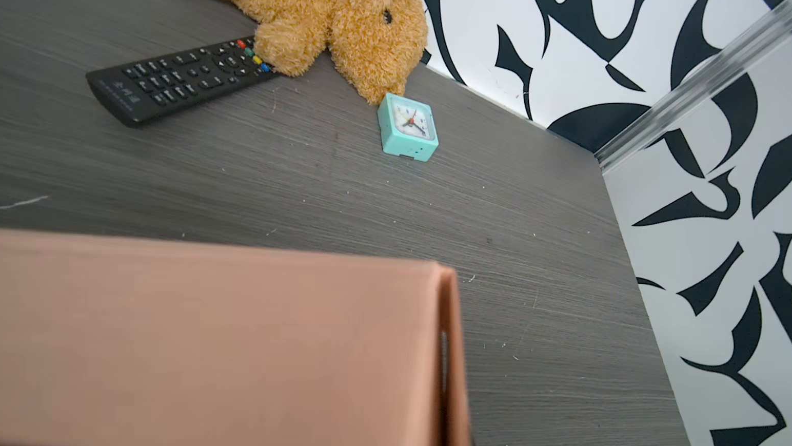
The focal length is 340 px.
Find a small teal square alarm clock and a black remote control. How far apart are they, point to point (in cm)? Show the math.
Small teal square alarm clock: at (409, 138), depth ~ 38.3 cm
Black remote control: at (150, 89), depth ~ 26.3 cm
Gap across the image ~ 18.7 cm
Depth gap = 38.3 - 26.3 = 12.0 cm
Distance = sqrt(gap across the image**2 + depth gap**2) = sqrt(18.7**2 + 12.0**2) = 22.2 cm
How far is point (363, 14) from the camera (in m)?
0.355
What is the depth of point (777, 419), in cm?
42.9
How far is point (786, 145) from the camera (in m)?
0.485
